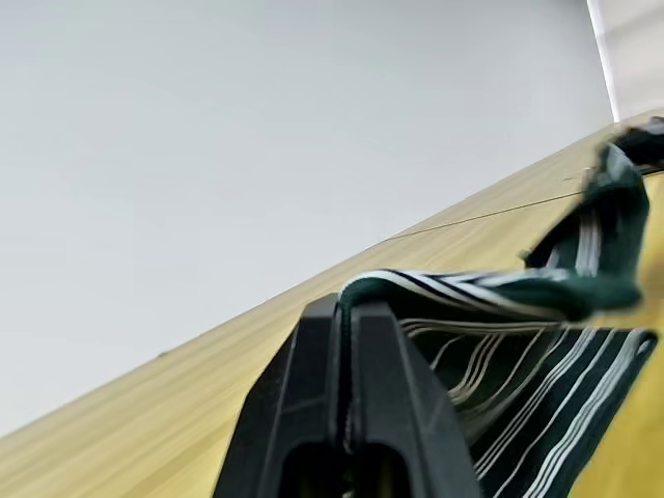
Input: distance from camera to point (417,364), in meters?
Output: About 0.065 meters.
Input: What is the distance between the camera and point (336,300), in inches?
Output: 3.3 inches from the camera.
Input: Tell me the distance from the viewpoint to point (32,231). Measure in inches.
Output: 25.4 inches or so.
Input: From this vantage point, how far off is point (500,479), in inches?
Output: Roughly 6.8 inches from the viewpoint.
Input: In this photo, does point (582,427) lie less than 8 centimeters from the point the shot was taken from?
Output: No.
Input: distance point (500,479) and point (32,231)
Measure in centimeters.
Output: That's roughly 88.2 centimeters.
